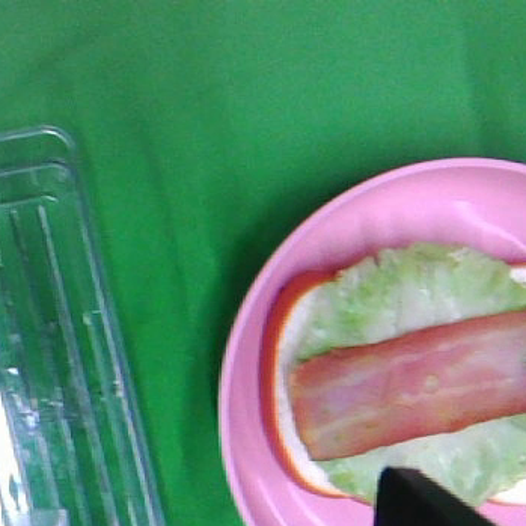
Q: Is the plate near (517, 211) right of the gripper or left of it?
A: Should be right.
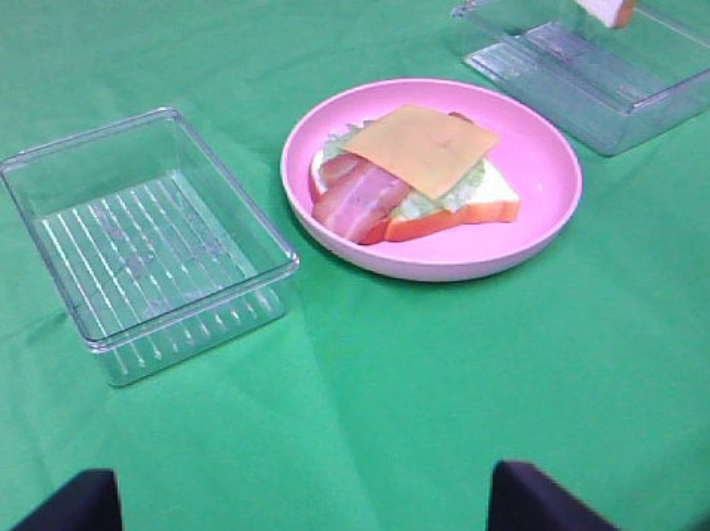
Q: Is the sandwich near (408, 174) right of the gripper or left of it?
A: Should be right.
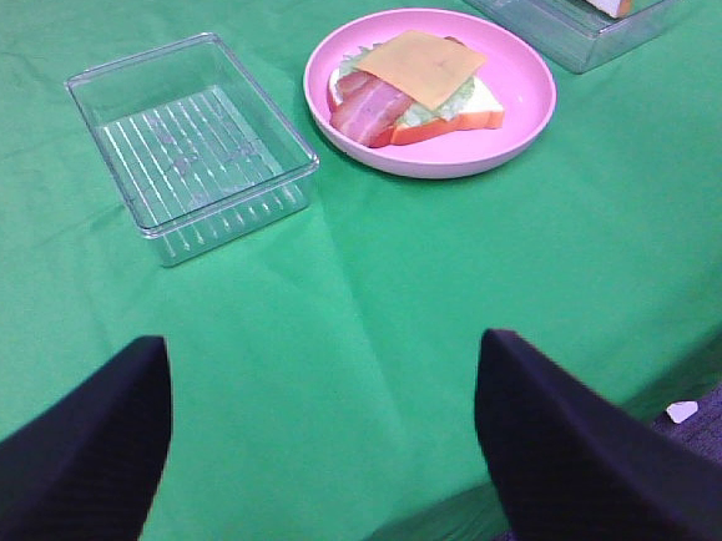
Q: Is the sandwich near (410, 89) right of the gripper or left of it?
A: Should be right.
